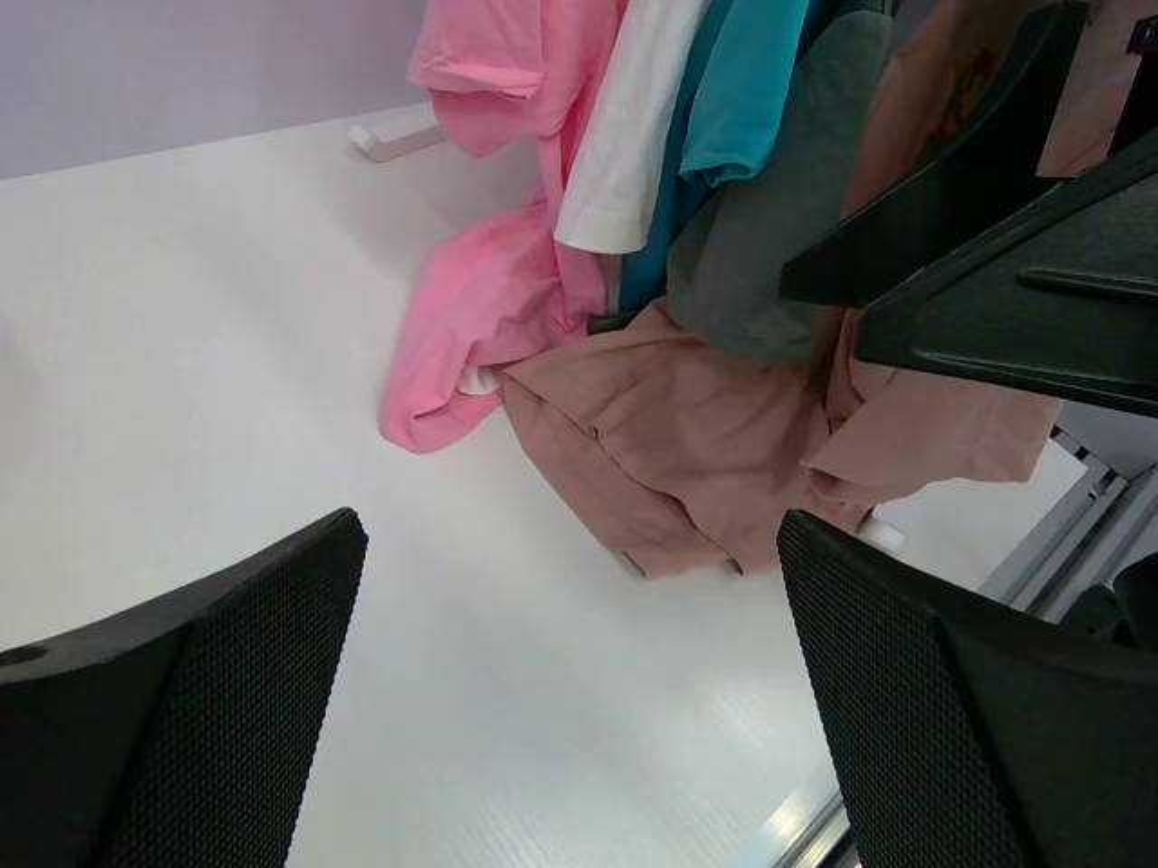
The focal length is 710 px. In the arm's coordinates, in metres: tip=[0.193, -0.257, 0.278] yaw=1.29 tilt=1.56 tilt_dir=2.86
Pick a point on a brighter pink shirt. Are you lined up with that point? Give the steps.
Brighter pink shirt: pixel (509, 67)
Spot straight below the gripper: (464, 815)
Error right in the picture ≈ -0.033 m (measured parallel to the ground, though from here the point appears right of the landing spot)
Error up in the picture ≈ 0.359 m
Picture right, in the arm's axes = (cos(yaw), sin(yaw)) = (cos(1.29), sin(1.29)) = (0.277, 0.961)
Picture up, in the arm's axes = (-sin(yaw), cos(yaw)) = (-0.961, 0.277)
Move = error right × picture right + error up × picture up = -0.033 × (0.277, 0.961) + 0.359 × (-0.961, 0.277) = (-0.354, 0.068) m
Target = tip + move = (0.193, -0.257) + (-0.354, 0.068) = (-0.161, -0.189) m
Distance to move = √((-0.354)² + 0.068²) = 0.360 m
Lined up (within 0.02 m)? 0.360 ≥ 0.02, so no
